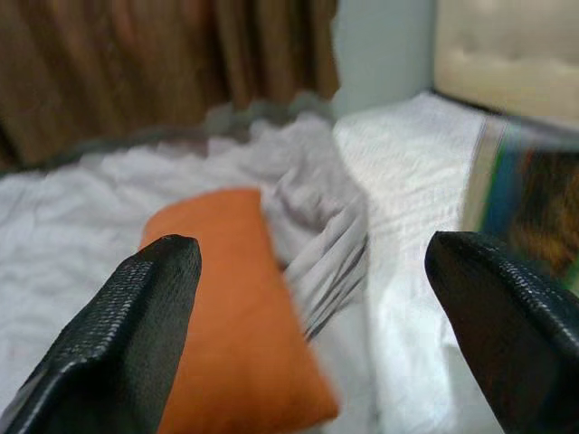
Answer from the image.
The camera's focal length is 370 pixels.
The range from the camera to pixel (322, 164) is 0.849 m.
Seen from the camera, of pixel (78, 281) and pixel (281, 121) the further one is pixel (281, 121).
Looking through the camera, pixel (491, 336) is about 0.074 m away.
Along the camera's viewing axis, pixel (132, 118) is 0.986 m out.
